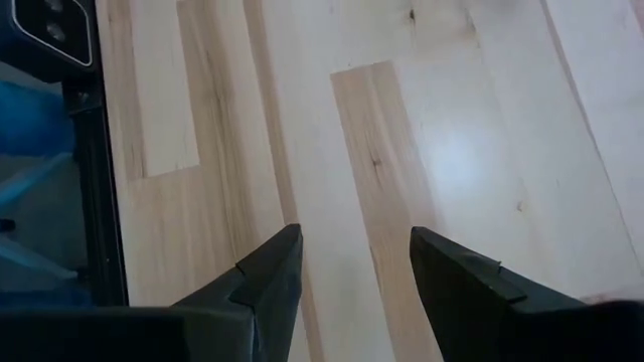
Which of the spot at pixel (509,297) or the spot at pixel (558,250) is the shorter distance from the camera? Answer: The spot at pixel (509,297).
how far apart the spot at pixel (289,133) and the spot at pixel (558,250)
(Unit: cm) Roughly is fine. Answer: 16 centimetres.
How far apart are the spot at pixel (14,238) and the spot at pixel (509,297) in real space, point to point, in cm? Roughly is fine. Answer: 145 centimetres.
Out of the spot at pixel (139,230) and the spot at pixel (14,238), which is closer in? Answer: The spot at pixel (139,230).
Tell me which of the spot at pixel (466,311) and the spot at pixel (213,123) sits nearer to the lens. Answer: The spot at pixel (466,311).
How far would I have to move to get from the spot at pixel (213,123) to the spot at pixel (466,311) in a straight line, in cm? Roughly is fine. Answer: 17 centimetres.
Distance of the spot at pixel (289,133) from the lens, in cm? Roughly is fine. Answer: 19 centimetres.
